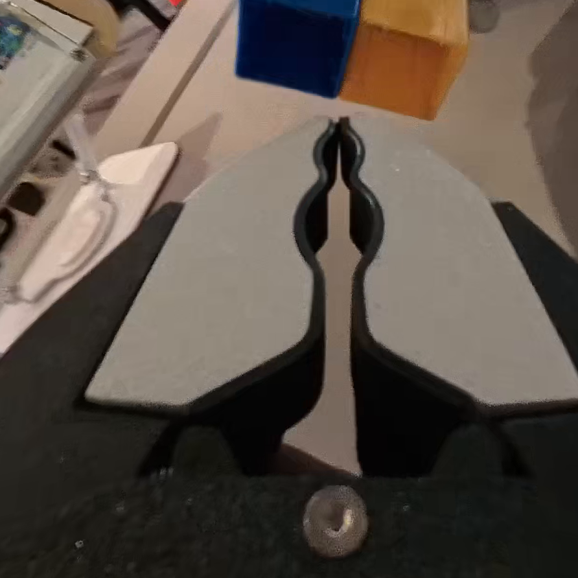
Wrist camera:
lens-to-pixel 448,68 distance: 0.135 metres
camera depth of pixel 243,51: 0.139 metres
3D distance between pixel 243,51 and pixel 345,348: 0.177 metres
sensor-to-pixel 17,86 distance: 0.411 metres
